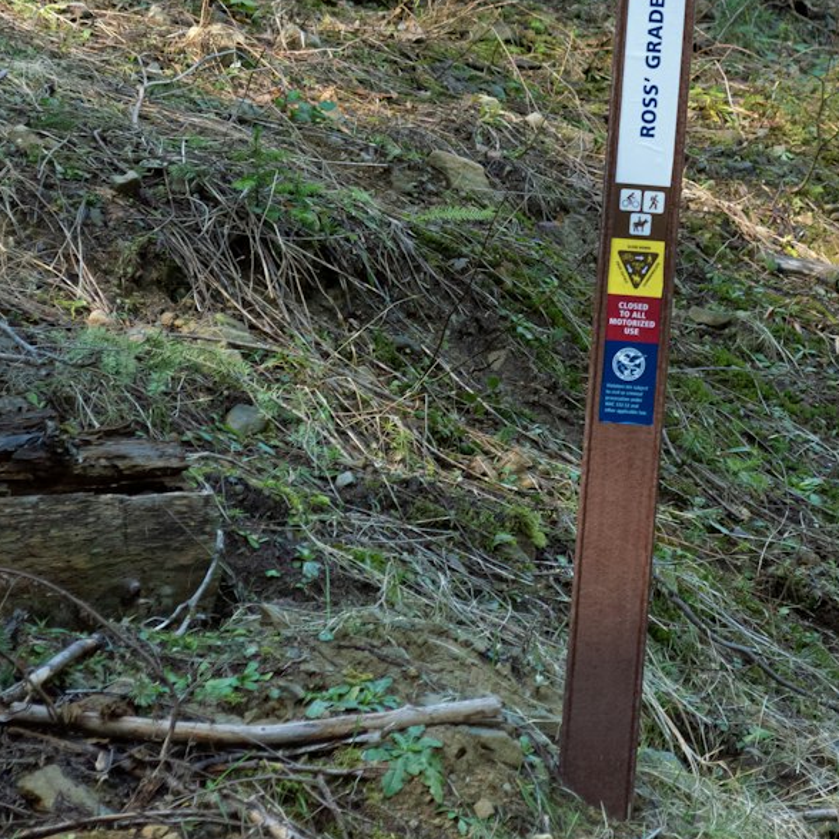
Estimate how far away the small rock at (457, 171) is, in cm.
553.5
